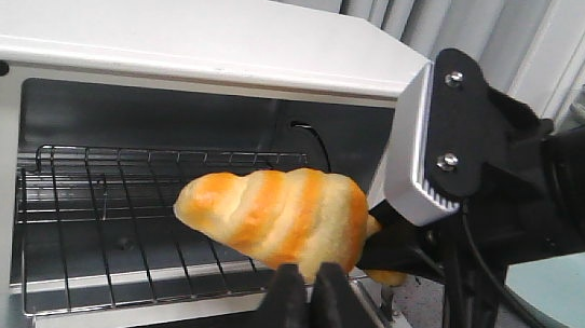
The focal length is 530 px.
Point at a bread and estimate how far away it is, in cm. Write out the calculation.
Pixel: (277, 221)
Edge pixels: (254, 260), (300, 169)
Apparent span = sqrt((300 - 254)**2 + (260 - 169)**2) = 102 px
Actual span ~ 6.2 cm
Depth = focal length * actual span / apparent span = 530 * 6.2 / 102 = 32.2 cm
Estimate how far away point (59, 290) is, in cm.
34.2
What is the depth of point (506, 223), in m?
0.23
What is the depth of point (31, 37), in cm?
26.7
